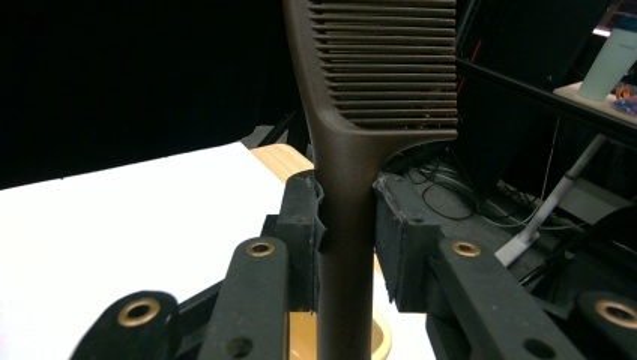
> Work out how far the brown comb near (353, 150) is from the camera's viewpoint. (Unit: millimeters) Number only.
90
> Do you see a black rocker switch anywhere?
no
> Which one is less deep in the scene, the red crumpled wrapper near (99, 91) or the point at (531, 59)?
red crumpled wrapper not found
